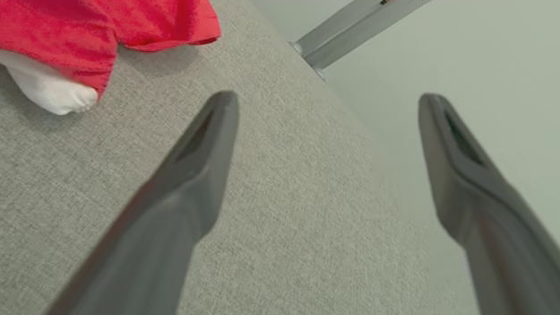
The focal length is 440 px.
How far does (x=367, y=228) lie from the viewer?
0.393 m

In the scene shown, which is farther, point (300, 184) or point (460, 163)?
point (300, 184)

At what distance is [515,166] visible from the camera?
0.890 meters

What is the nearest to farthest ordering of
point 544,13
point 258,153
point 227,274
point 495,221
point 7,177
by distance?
point 495,221
point 7,177
point 227,274
point 258,153
point 544,13

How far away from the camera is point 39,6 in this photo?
179mm

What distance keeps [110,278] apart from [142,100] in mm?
204

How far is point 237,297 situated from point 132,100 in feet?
0.403

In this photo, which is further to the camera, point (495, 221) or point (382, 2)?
point (382, 2)

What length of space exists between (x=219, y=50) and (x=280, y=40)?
12.6cm

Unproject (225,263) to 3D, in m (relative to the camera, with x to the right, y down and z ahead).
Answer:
(-0.029, 0.057, 0.255)

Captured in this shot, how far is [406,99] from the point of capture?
2.685ft

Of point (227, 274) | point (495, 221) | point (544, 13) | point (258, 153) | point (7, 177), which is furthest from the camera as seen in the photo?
point (544, 13)

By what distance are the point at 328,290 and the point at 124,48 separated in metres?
0.206

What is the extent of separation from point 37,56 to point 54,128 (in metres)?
0.042

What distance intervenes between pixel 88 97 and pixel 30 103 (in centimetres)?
3.0

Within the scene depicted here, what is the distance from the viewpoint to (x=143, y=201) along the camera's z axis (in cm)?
7.8

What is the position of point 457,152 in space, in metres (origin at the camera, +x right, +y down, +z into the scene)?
(0.035, -0.001, 0.086)

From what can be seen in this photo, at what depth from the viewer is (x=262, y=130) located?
33.4 cm

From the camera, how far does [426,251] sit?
47.4 centimetres

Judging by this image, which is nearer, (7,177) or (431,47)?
(7,177)

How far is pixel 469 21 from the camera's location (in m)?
0.701

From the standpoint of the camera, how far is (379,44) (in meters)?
0.754

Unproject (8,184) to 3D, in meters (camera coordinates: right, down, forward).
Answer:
(-0.110, 0.010, 0.187)
